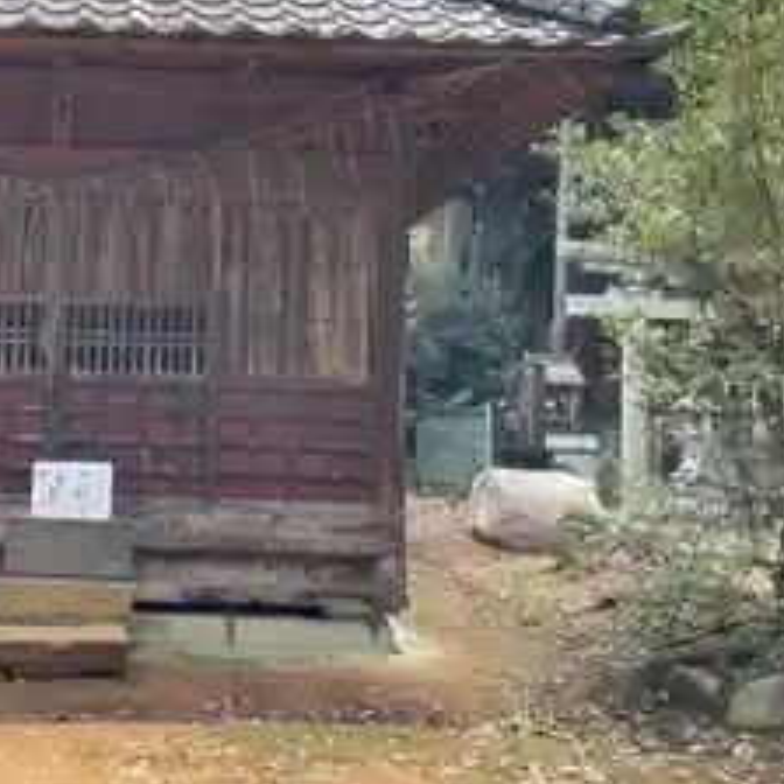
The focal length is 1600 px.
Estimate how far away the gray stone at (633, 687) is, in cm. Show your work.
Opposite edges: (630, 659), (630, 709)
Actual size ≈ 25.8 cm
Size in pixels = 709 − 659 = 50 px
Depth = focal length × actual size ÷ size in pixels = 1600 × 25.8 ÷ 50 = 825.6 cm
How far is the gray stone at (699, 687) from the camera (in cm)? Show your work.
Opposite edges: (667, 689), (723, 689)
Actual size ≈ 28.4 cm
Size in pixels = 723 − 667 = 56 px
Depth = focal length × actual size ÷ size in pixels = 1600 × 28.4 ÷ 56 = 811.4 cm
